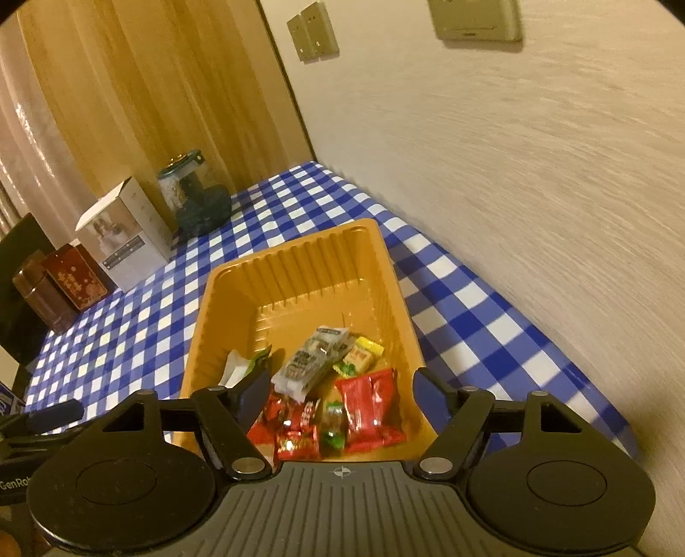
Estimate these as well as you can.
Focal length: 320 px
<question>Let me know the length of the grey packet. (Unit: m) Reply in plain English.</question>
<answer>It's 0.087m long.</answer>
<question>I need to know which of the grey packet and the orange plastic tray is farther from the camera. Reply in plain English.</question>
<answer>Farther: the orange plastic tray</answer>
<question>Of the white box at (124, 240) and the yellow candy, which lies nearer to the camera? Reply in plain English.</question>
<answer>That's the yellow candy.</answer>
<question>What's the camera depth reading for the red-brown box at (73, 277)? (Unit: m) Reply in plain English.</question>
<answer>Somewhere near 0.527m.</answer>
